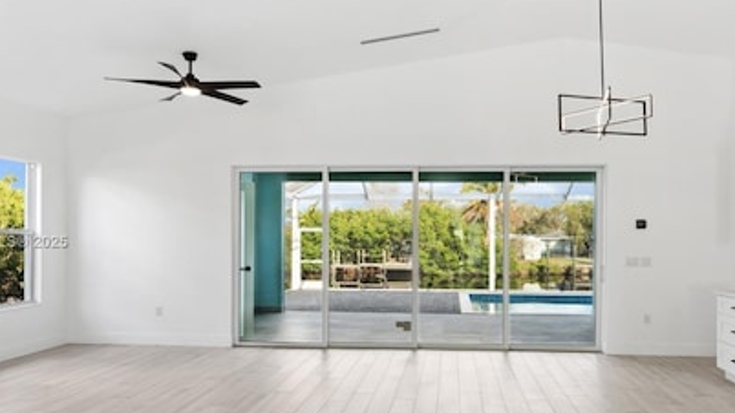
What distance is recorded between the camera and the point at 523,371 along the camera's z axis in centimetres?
529

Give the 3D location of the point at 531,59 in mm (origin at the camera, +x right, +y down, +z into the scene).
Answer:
(1905, -1693, 6362)

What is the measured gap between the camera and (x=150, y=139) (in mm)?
7078

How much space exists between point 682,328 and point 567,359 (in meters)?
1.41

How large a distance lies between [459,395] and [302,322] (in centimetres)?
281

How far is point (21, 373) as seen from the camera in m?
5.54

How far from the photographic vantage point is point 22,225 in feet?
22.1

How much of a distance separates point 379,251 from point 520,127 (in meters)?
2.22

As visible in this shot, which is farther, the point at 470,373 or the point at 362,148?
the point at 362,148

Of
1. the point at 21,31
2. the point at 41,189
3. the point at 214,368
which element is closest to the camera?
the point at 21,31

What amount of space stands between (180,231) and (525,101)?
4398mm

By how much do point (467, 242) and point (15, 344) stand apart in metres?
5.13

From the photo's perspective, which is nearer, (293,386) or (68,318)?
(293,386)

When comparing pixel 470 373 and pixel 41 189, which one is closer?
pixel 470 373

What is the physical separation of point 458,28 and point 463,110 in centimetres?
108

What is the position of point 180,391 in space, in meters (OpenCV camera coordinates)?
(-1.58, 1.59, 4.78)

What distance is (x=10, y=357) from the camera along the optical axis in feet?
20.4

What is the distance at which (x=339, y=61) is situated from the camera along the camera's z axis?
625 cm

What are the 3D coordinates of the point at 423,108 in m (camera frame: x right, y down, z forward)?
(0.68, -1.14, 6.55)

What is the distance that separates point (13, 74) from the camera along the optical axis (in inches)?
223

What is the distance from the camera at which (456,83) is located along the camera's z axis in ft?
21.3

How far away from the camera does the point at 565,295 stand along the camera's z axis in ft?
20.8

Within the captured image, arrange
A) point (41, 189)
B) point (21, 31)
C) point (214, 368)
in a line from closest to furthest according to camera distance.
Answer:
point (21, 31) < point (214, 368) < point (41, 189)
